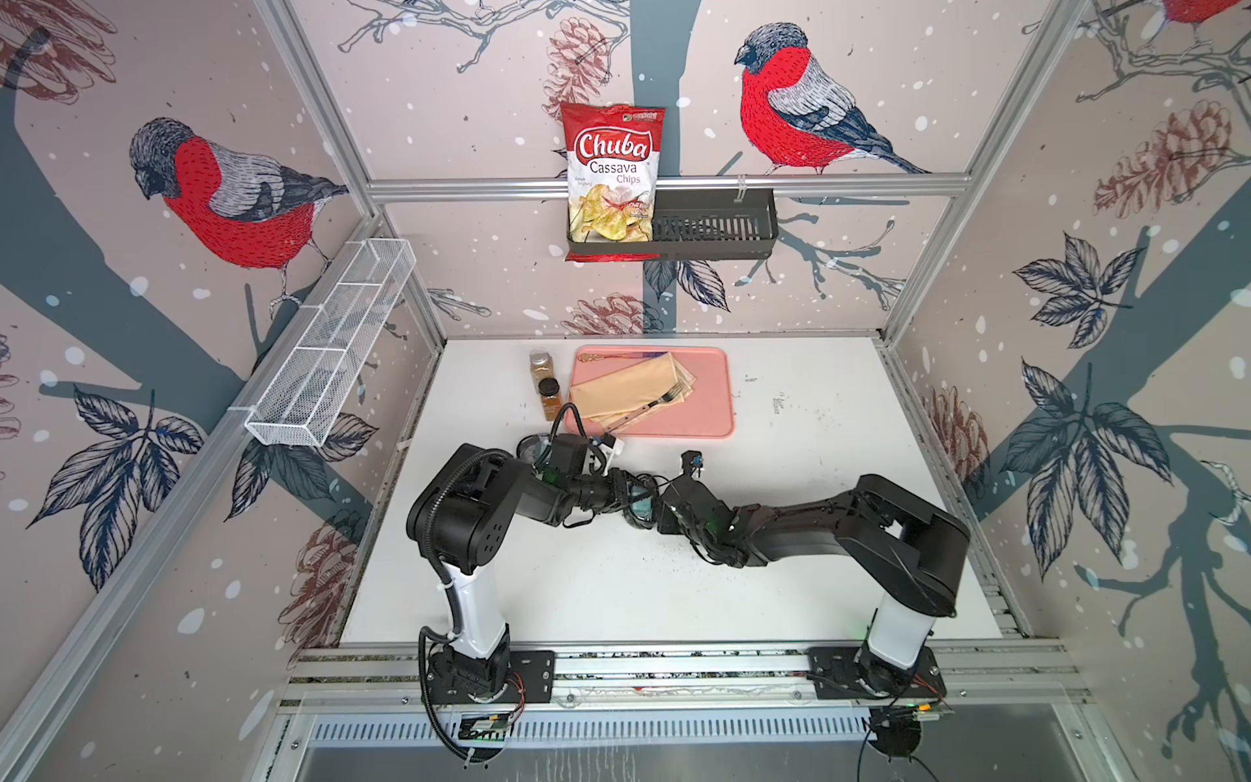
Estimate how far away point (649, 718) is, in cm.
71.5
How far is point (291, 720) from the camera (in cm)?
72.0
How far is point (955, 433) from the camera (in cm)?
102.6
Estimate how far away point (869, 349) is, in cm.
121.4
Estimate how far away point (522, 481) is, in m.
0.559
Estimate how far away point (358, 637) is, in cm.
80.0
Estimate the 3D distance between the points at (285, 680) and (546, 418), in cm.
60.6
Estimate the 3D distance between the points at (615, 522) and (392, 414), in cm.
61.2
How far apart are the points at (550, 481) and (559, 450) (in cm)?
5.6
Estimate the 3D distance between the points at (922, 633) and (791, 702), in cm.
28.5
